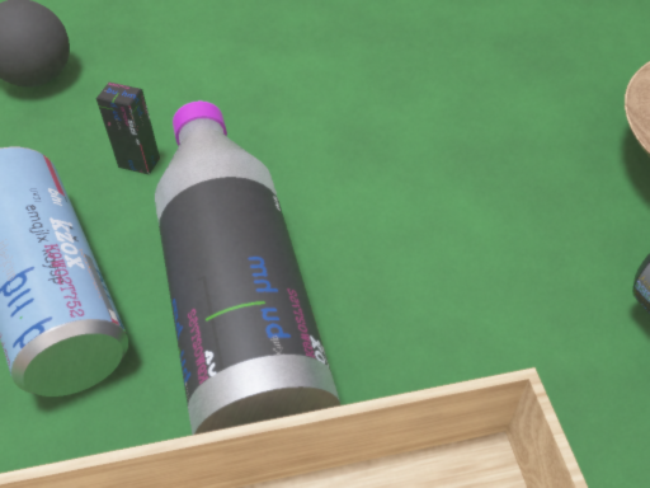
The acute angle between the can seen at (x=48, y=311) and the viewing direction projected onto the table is 28°.
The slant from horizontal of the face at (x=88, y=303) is 39°.
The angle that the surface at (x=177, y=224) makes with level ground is 43°.
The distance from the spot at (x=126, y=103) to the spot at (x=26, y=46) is 108 millimeters.
